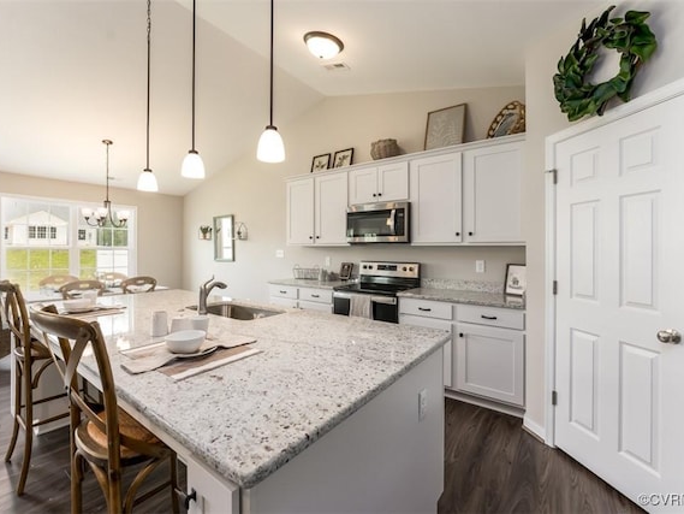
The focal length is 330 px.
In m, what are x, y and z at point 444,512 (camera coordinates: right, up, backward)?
(0.50, -1.26, -1.67)

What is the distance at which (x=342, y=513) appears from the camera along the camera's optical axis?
37.0 inches

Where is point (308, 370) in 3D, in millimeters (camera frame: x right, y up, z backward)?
(-116, -382, -1122)

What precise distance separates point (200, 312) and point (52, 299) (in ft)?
5.96

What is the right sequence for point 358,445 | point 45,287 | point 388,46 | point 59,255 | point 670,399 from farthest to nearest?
point 59,255
point 45,287
point 388,46
point 670,399
point 358,445

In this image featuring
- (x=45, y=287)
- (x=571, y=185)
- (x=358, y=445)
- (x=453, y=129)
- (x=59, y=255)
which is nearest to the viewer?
(x=358, y=445)

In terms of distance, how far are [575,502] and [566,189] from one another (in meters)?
1.72

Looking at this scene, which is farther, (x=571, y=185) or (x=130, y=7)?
(x=130, y=7)

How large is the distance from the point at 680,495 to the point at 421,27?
288 cm

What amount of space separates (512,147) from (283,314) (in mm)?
2234

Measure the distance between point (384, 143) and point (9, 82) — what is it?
3.59 meters

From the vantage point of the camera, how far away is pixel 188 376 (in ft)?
3.42

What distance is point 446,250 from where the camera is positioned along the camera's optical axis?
11.2 ft

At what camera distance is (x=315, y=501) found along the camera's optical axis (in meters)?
0.84

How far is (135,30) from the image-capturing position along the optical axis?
2.85m

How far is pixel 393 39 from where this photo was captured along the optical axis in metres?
2.47

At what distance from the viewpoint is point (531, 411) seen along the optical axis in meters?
2.40

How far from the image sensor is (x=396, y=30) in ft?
7.71

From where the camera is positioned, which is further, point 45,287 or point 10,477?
point 45,287

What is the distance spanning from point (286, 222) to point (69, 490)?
337 cm

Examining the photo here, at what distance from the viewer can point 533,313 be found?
239cm

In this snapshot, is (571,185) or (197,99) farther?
(197,99)

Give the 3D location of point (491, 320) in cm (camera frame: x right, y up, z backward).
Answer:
(116, -50, -265)
